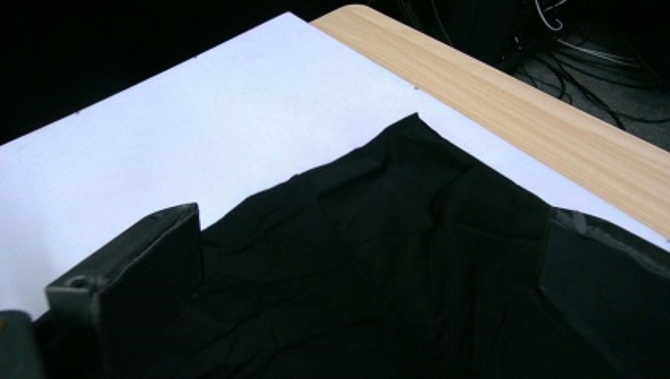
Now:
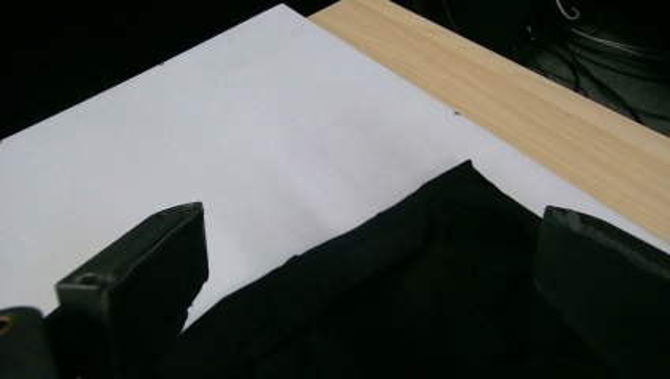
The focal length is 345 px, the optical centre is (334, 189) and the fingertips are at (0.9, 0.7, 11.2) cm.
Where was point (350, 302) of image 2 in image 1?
[332, 198]
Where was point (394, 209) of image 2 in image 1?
[365, 145]
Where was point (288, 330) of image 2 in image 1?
[290, 213]
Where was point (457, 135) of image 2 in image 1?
[415, 101]
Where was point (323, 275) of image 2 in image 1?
[314, 182]
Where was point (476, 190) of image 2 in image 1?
[419, 131]
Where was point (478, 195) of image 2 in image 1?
[420, 133]
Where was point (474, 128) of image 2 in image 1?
[428, 98]
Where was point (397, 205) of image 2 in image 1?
[368, 143]
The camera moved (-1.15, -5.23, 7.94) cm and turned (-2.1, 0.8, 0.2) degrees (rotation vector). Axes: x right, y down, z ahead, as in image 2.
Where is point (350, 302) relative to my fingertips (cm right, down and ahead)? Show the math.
Match in image 1: (332, 198)
Lens distortion: small
Without the rotation = (332, 198) rotated by (2.1, -0.8, -0.2) degrees = (327, 185)
Shift in y = 185 - 302 = -117 px
Pixels from centre = 185 - 189 = -4 px
Depth = (focal length * move down - pixels from centre * move ahead) / shift = (345 * (-5.23) - (-4) * 7.94) / (-117) = (-1804.35 - (-31.76)) / (-117) = -1772.59 / (-117) = 15.2 cm
Right of the camera = (x - centre x) * depth / focal length = (350 - 334) * 15.2 / 345 = 0.7 cm
Down from the camera = (y - centre y) * depth / focal length = (302 - 189) * 15.2 / 345 = 5.0 cm
Offset = (right, down, depth) - fingertips = (0.7, 5.0, 15.2) - (0.9, 0.7, 11.2) = (-0.2, 4.3, 4.0) cm
If I closed now, would that point be between the fingertips? no
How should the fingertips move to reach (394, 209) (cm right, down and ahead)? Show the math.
Match in image 1: (365, 145)
Lens distortion: small
Without the rotation = (365, 145) rotated by (2.1, -0.8, -0.2) degrees = (360, 132)
Shift in y = 132 - 209 = -77 px
Pixels from centre = 132 - 189 = -57 px
Depth = (focal length * move down - pixels from centre * move ahead) / shift = (345 * (-5.23) - (-57) * 7.94) / (-77) = (-1804.35 - (-452.58)) / (-77) = -1351.77 / (-77) = 17.6 cm
Right of the camera = (x - centre x) * depth / focal length = (394 - 334) * 17.6 / 345 = 3.1 cm
Down from the camera = (y - centre y) * depth / focal length = (209 - 189) * 17.6 / 345 = 1.0 cm
Offset = (right, down, depth) - fingertips = (3.1, 1.0, 17.6) - (0.9, 0.7, 11.2) = (2.2, 0.3, 6.4) cm
If I closed now, would that point be between the fingertips? no
